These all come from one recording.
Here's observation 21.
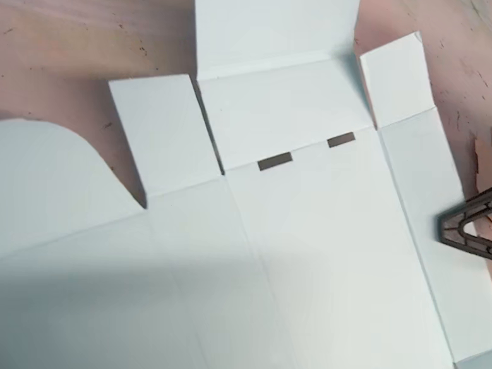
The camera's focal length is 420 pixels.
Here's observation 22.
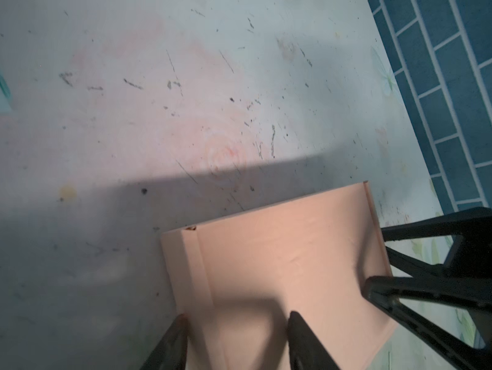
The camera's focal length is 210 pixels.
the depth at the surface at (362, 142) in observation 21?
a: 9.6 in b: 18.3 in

a

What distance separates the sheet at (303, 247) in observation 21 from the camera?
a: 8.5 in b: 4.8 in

a

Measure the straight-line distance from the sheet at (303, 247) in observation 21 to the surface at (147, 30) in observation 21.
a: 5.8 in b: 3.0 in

a

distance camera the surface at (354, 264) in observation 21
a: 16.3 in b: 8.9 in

b

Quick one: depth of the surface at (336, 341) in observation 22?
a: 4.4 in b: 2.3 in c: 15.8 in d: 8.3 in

a

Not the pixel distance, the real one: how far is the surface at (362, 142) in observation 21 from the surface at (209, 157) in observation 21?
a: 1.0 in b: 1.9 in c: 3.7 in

c

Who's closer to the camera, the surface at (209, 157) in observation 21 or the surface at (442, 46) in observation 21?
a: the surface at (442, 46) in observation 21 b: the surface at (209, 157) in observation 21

b

